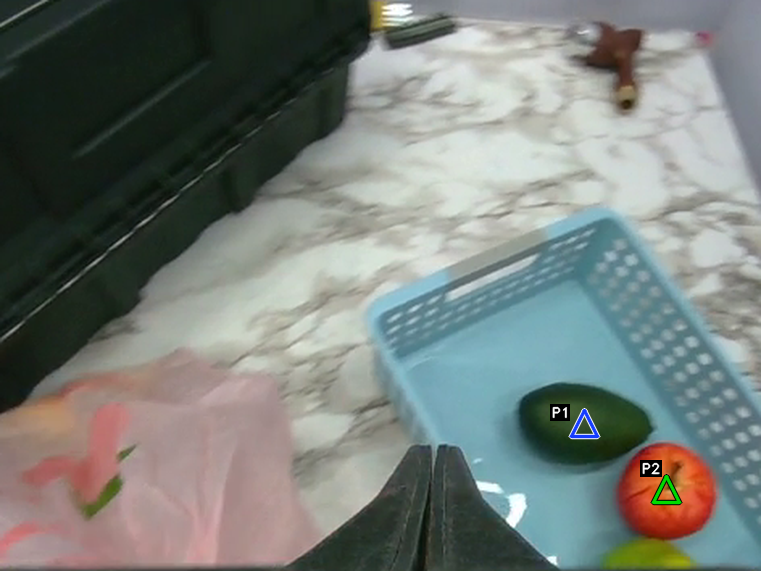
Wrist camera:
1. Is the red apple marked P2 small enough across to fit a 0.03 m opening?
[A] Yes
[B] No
B
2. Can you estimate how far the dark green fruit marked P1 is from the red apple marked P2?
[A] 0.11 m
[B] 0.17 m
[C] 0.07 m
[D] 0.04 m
C
